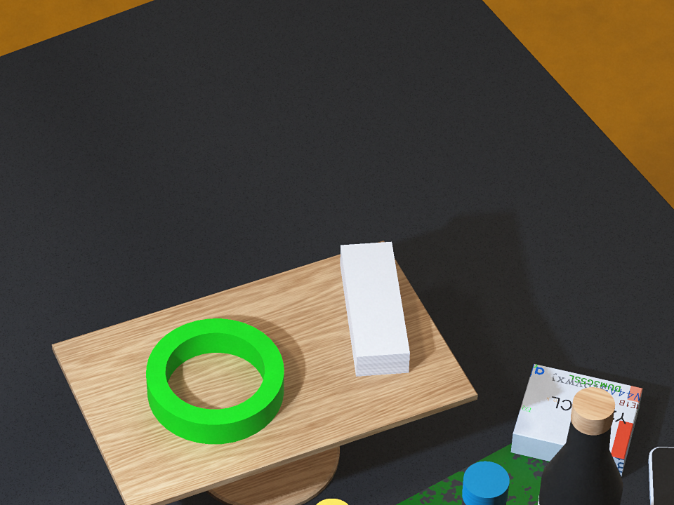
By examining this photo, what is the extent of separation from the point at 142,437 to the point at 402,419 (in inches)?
7.84

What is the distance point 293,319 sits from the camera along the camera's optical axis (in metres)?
1.951

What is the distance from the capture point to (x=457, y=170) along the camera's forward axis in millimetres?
2214

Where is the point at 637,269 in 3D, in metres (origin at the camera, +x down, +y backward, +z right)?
(0.015, -2.137, 0.261)

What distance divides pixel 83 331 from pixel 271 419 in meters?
0.266

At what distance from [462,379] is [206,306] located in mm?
214

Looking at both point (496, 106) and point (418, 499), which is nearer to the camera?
point (418, 499)

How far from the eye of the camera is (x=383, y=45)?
2.324 meters

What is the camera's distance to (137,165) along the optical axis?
2213 mm

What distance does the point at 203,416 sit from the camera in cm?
185.2

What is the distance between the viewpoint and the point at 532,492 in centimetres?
197.2

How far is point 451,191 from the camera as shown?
7.209 feet

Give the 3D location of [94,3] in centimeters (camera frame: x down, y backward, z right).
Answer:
(-38.0, -375.8, -37.0)

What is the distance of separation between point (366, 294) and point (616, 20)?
1897 mm

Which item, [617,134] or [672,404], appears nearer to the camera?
[672,404]

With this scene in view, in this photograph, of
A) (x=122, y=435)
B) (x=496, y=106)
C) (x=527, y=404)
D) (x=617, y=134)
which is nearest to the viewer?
(x=122, y=435)

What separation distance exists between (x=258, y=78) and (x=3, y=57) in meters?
0.240

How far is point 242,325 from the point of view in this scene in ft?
6.280

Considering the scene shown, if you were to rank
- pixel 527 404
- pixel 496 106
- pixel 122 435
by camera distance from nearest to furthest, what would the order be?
pixel 122 435
pixel 527 404
pixel 496 106

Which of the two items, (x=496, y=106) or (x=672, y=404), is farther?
(x=496, y=106)

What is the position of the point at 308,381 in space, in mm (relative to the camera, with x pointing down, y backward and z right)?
(100, -1908, -22)

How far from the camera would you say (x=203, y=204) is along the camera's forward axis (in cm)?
218.1

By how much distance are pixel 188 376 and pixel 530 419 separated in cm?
28.5
